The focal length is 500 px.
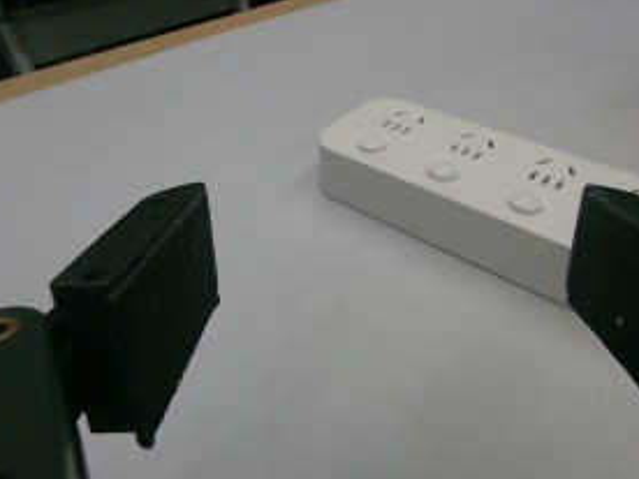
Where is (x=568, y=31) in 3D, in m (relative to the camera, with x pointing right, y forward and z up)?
(0.236, 0.456, 0.198)

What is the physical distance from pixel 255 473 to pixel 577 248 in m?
0.120

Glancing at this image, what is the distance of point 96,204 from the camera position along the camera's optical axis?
282mm

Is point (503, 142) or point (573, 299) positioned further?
point (503, 142)

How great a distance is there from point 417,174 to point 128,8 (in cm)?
155.9

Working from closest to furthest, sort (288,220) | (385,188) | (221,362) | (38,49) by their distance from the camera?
1. (221,362)
2. (385,188)
3. (288,220)
4. (38,49)

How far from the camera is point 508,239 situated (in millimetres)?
207

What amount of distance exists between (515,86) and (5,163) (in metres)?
0.351

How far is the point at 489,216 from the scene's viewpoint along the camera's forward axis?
207 mm

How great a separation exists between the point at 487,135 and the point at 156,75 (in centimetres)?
28.4

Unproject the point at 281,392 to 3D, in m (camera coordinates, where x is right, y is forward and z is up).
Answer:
(-0.013, 0.184, -0.056)

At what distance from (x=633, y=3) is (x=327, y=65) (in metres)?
0.366

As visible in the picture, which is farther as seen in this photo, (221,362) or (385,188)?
(385,188)

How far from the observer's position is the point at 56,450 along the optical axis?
0.174 ft

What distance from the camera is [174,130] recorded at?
0.341 meters

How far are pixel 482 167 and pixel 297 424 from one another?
143 mm

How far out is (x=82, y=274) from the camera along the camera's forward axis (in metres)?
0.075

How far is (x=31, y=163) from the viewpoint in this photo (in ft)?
1.051

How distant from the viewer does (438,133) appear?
260 mm

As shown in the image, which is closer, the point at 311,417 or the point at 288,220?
the point at 311,417

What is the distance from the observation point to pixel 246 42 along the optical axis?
1.522ft

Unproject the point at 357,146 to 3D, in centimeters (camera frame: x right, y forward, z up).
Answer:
(2.0, 25.5, 4.7)

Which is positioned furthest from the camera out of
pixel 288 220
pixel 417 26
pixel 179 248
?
pixel 417 26
